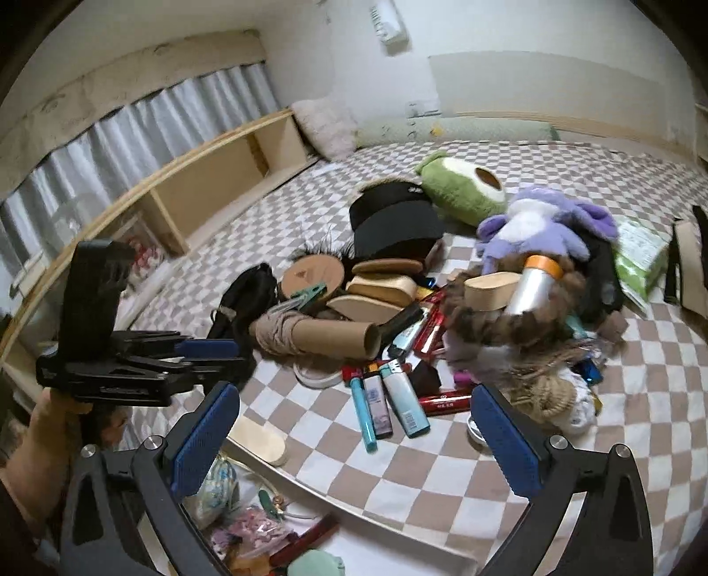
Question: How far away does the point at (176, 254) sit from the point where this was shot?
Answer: 75.4cm

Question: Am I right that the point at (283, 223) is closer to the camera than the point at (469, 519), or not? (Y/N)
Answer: N

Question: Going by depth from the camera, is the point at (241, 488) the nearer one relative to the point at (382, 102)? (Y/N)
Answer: Y

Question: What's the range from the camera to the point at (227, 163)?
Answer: 102.2cm

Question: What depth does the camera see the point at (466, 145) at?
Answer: 86.1cm

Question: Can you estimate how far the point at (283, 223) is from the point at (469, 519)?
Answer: 77.3cm

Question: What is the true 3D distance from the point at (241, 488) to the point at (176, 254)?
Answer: 79.3cm

